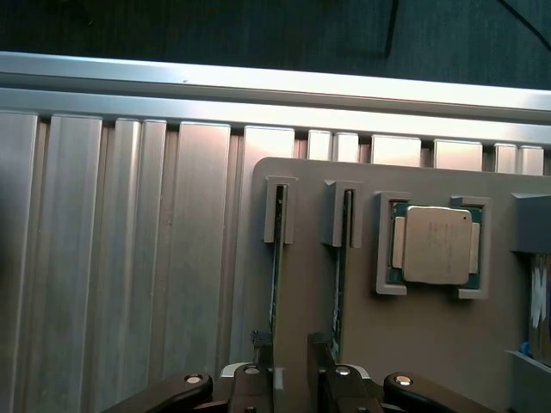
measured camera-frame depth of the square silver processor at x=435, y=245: 18.9cm
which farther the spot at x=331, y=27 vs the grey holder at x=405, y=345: the spot at x=331, y=27
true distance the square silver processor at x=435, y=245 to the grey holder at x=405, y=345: 6.3cm
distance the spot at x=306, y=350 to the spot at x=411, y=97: 17.0cm
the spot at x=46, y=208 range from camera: 20.6cm
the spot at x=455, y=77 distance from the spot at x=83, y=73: 118.5cm
